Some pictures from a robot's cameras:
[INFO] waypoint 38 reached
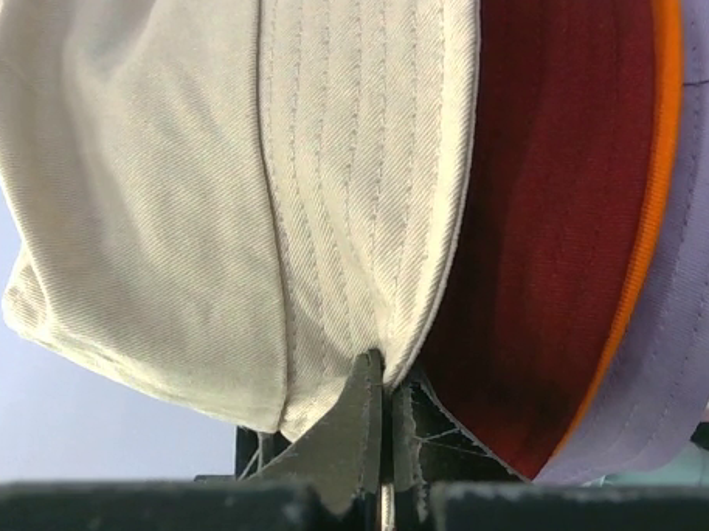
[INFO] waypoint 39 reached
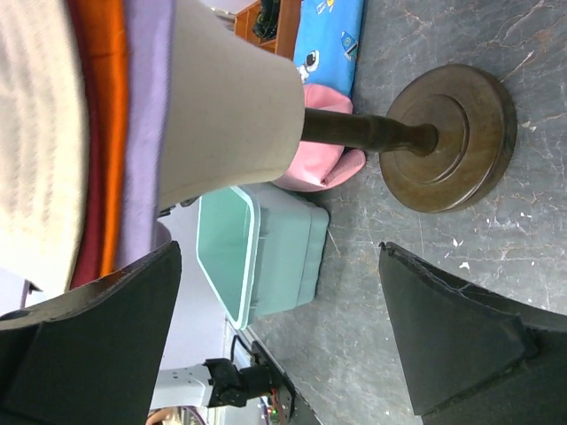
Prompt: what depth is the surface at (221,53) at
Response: That's 7.7 inches.

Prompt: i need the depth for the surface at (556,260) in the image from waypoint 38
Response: I'd estimate 5.0 inches.

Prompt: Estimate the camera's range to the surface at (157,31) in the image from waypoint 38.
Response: It's 6.0 inches away.

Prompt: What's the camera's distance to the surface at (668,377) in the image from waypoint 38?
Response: About 5.4 inches from the camera.

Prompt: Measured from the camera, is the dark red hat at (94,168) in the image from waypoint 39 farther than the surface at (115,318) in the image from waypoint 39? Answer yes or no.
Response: Yes

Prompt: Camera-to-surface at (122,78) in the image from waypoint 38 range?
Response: The camera is 5.9 inches from the surface at (122,78) in the image from waypoint 38.

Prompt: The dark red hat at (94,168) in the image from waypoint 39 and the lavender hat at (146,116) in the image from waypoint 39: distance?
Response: It's about 1.1 inches.

